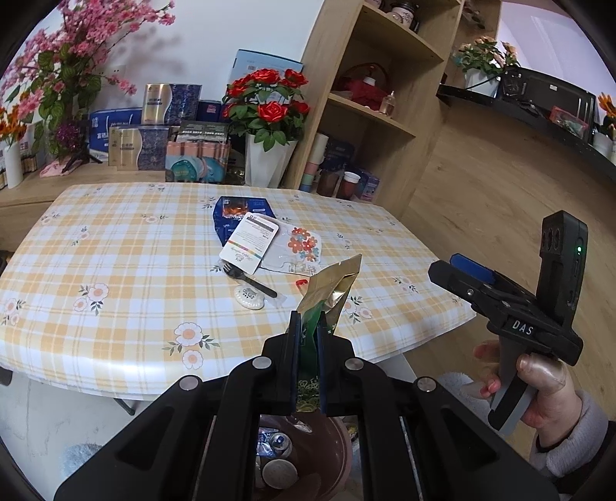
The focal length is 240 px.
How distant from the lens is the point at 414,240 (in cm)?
77.4

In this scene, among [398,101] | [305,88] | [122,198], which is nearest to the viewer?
[122,198]

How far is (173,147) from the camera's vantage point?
56.3 centimetres

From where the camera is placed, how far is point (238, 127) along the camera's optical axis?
0.650 meters

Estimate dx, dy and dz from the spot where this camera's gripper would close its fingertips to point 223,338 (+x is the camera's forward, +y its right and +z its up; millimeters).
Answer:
(158, -110, -75)

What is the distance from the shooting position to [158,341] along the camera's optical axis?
0.812 ft

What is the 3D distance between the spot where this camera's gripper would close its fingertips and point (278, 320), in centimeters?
22.7

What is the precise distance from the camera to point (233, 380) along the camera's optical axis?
6.4 cm

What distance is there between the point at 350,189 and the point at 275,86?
0.492 meters

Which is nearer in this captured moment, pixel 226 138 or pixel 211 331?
pixel 211 331

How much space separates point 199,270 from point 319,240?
25.6cm

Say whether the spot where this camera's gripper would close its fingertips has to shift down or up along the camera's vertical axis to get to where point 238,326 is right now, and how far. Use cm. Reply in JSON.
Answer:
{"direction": "down", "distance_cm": 6.4}

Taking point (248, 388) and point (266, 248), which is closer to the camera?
point (248, 388)

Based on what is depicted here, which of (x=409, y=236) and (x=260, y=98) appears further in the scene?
(x=409, y=236)

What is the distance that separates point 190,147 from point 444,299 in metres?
0.817

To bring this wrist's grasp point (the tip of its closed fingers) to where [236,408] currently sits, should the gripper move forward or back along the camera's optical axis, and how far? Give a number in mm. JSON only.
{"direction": "back", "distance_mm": 79}

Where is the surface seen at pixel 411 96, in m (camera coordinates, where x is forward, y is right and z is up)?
(0.755, 0.442, 0.671)

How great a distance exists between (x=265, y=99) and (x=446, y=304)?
0.715m

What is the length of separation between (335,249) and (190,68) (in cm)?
92.5

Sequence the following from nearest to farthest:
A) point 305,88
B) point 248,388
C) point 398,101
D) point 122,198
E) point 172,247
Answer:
1. point 248,388
2. point 172,247
3. point 122,198
4. point 305,88
5. point 398,101

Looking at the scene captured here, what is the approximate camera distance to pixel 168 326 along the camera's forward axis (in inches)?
10.68

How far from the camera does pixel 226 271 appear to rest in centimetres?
38.6

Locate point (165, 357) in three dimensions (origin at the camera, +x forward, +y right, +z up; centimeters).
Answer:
(23.6, -17.4, -12.5)

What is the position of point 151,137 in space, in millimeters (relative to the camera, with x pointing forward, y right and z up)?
(621, -541, 413)

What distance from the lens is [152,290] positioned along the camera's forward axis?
1.000 ft

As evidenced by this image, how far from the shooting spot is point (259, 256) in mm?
414

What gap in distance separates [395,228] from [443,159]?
38.1 cm
